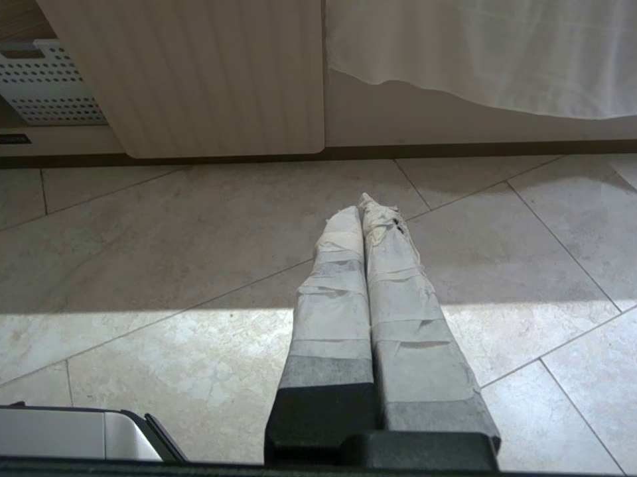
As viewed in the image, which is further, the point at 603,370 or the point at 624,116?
the point at 624,116

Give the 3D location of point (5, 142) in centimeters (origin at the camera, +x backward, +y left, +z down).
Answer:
(-90.0, 64.9, -20.0)

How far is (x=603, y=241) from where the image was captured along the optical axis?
2.757 ft

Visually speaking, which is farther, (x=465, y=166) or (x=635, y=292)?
(x=465, y=166)

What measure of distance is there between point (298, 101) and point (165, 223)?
36.7 centimetres

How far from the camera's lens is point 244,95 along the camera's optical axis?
782 mm

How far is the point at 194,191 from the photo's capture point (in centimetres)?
93.2

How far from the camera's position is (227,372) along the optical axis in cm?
72.1

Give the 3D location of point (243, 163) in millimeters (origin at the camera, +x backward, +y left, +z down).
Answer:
(-969, 166, -169)

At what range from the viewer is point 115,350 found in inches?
29.50

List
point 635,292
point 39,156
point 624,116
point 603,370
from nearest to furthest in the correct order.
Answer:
point 603,370 → point 635,292 → point 624,116 → point 39,156

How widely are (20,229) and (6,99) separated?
0.266m

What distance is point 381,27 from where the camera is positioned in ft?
2.220

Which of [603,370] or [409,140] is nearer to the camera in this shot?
[603,370]

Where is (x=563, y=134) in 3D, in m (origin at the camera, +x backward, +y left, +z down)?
(-0.896, -0.518, -0.221)

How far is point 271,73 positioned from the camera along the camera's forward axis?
0.739m

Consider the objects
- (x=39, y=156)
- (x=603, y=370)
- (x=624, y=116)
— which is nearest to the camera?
(x=603, y=370)

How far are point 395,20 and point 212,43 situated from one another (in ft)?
0.955

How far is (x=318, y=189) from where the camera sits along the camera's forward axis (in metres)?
0.924

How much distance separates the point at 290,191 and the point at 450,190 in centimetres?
34.3

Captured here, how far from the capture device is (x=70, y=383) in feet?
2.359

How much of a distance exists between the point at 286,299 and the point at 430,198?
1.220 feet

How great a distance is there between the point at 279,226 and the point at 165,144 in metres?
0.287
